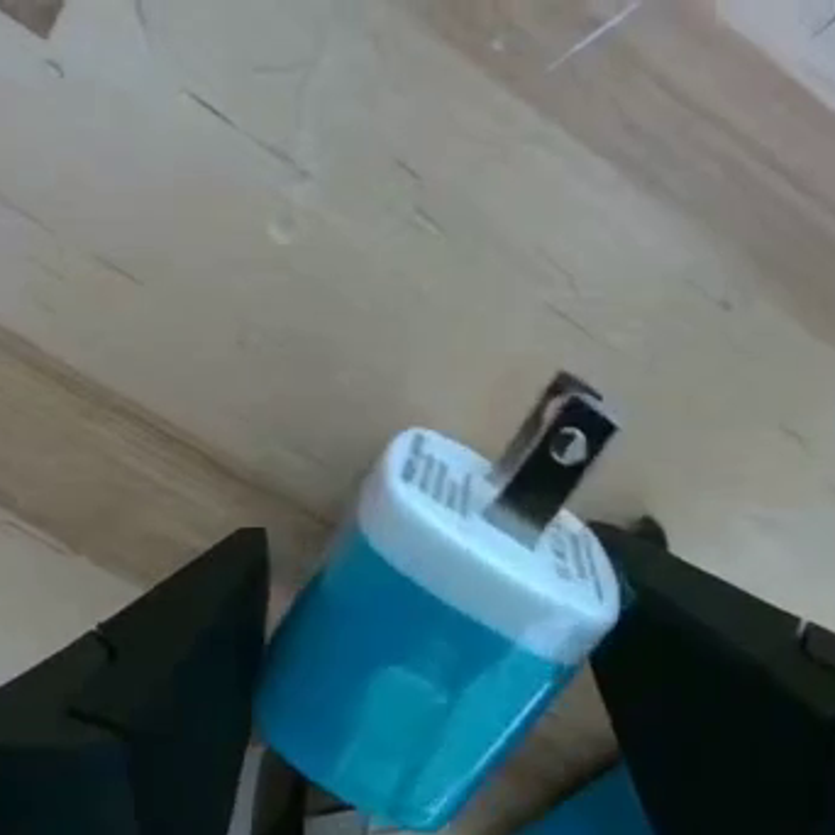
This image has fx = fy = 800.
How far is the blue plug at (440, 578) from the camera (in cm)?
8.2
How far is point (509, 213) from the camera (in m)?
0.09
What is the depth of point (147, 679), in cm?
6.6
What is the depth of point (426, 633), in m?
0.08
